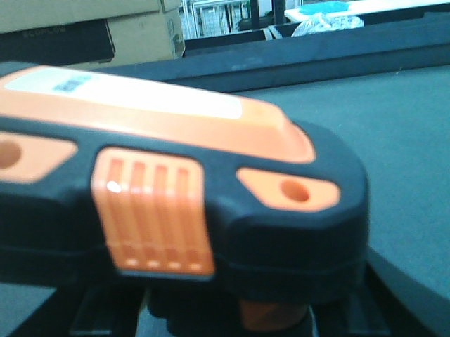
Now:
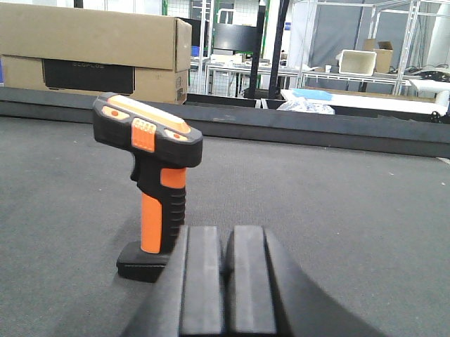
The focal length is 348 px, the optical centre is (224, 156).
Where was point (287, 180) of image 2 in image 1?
[382, 142]
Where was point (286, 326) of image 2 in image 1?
on the gripper
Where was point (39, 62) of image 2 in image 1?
out of view
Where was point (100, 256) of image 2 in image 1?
out of view
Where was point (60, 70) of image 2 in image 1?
[8, 48]
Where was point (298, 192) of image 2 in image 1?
[414, 160]
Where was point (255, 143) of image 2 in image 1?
[298, 89]
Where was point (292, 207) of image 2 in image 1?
[426, 197]
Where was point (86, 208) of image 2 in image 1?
hidden
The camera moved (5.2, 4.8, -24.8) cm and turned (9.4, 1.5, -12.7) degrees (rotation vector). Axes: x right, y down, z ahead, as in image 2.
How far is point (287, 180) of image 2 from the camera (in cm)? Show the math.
In image 1: (382, 142)
Lens distortion: small
Without the rotation = (382, 142) rotated by (-9.4, -1.5, 12.7) degrees = (366, 233)
Parallax in x = 366 − 287 = 79 px
Pixels from centre = 366 − 224 = 142 px
Depth = (focal length × move right − pixels from centre × move ahead) ÷ parallax = (348 × 5.2 − 142 × (-24.8)) ÷ 79 = (1809.6 − (-3521.6)) ÷ 79 = 5331.2 ÷ 79 = 67.5 cm
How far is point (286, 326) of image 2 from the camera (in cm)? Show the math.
In image 1: it moves with the camera, so can't triangulate
Depth ≈ 6.7 cm
